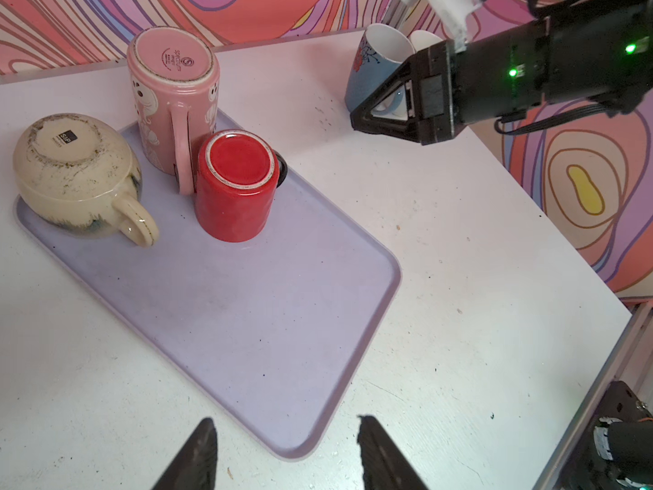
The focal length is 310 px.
- How much distance lies between the blue mug at (373, 66) and the lilac tray at (250, 334), point to point? No need to be exact. Reply in plain English.
- Roughly 39 cm in a straight line.
- Need depth of the beige mug at (76, 175) from the camera. No need to be exact. Reply in plain English.
- About 25 cm from the camera.
- As seen in the photo, which lies farther from the camera: the red mug at (234, 184) or the blue mug at (373, 66)? Reply in plain English.
- The blue mug is the more distant one.
- Grasp planning: width of the tall pink mug at (173, 98)? No need to be exact. Reply in plain English.
- I'd say 8 cm.
- Does a 10 cm opening suffice to grasp the red mug at (234, 184) across its width?
- Yes
